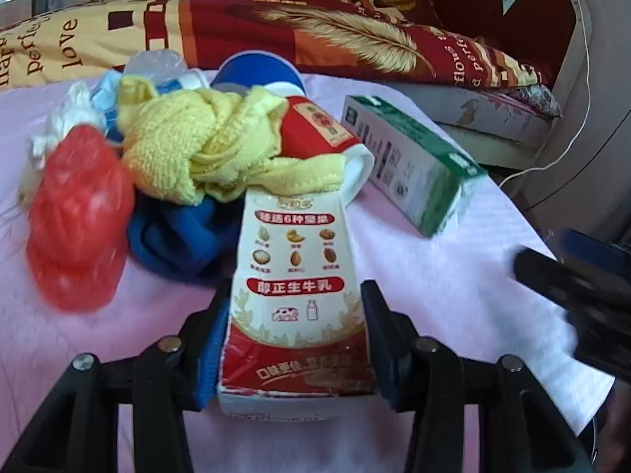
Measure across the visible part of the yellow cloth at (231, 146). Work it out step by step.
Real span ≈ 5.0 cm
Endpoints: (230, 200), (232, 93)
Apparent span = √((232 − 230)² + (200 − 93)²) = 107 px
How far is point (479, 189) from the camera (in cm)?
26.4
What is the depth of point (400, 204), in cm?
21.5
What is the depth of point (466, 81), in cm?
54.4
